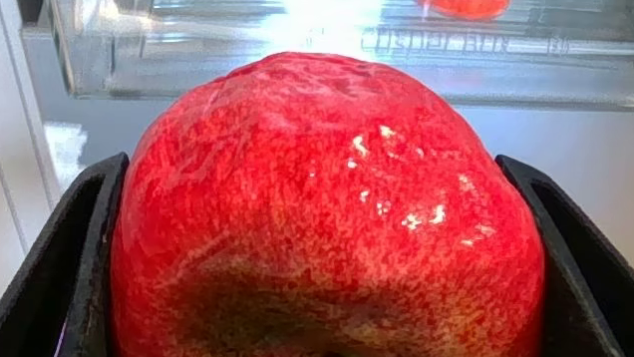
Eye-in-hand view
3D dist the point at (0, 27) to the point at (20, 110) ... 4 inches.
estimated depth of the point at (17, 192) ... 31 inches.
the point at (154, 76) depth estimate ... 16 inches.
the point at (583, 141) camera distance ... 28 inches.
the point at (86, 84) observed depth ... 16 inches.
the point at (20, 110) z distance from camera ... 27 inches.
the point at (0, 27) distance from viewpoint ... 25 inches.
